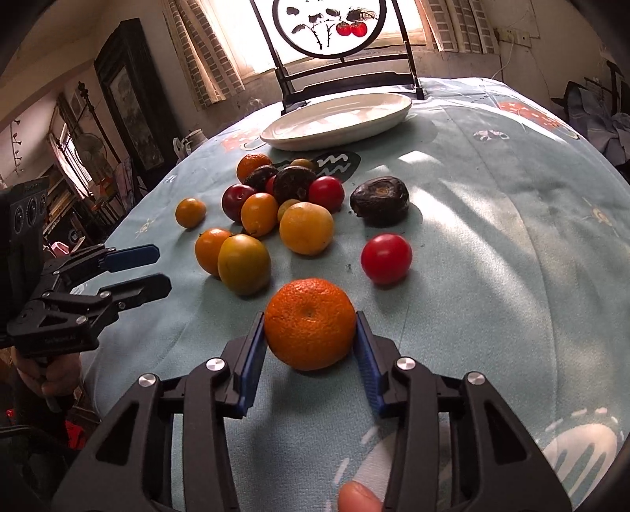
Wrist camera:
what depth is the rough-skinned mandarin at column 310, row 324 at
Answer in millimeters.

about 99 millimeters

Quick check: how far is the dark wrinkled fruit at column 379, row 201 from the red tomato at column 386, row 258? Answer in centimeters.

about 5.8 centimeters

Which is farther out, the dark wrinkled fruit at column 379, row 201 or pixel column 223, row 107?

pixel column 223, row 107

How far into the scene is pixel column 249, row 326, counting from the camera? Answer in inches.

about 5.8 inches

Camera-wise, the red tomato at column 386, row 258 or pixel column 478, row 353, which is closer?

pixel column 478, row 353

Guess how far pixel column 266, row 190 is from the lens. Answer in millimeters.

about 237 millimeters

